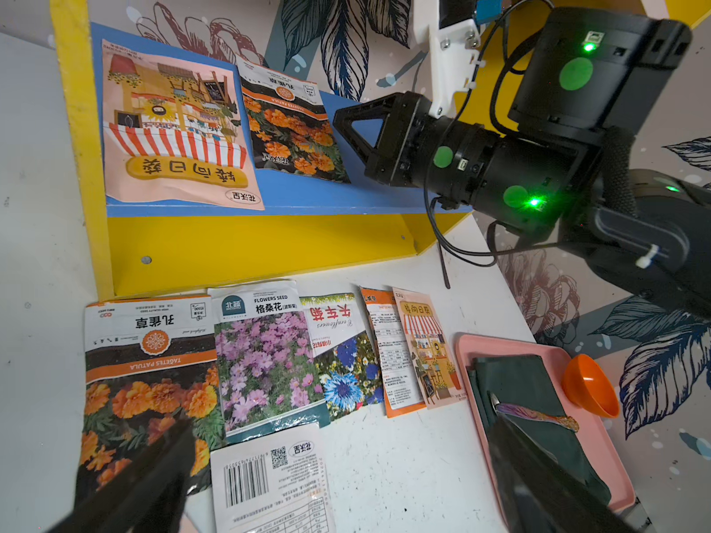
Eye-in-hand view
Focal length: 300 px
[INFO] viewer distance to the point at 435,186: 0.246 m
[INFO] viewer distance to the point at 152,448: 0.078 m
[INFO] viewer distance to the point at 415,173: 0.253 m
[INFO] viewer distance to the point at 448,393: 0.468 m
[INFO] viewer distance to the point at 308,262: 0.438 m
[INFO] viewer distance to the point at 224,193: 0.242 m
